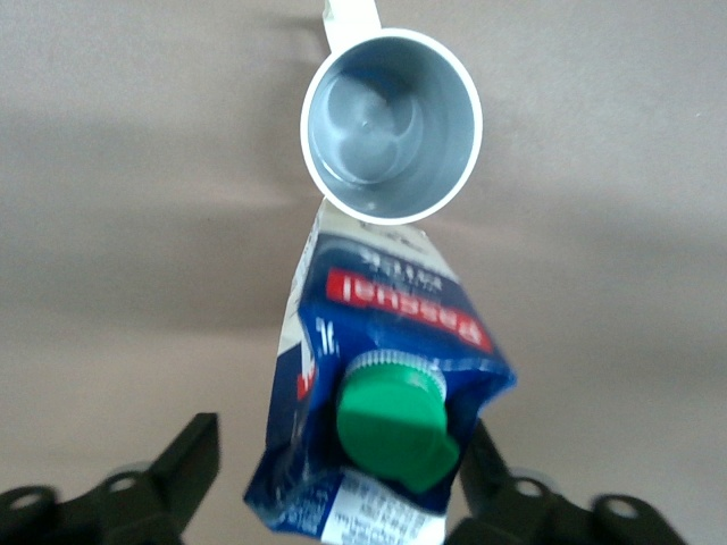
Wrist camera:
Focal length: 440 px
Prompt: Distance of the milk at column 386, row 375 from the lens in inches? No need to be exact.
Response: Roughly 5 inches.

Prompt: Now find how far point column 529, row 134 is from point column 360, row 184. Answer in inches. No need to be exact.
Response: ~5 inches

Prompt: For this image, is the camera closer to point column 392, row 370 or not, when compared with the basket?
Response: I'd need a view that shows the basket, and this one doesn't.

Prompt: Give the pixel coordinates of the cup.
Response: column 392, row 125

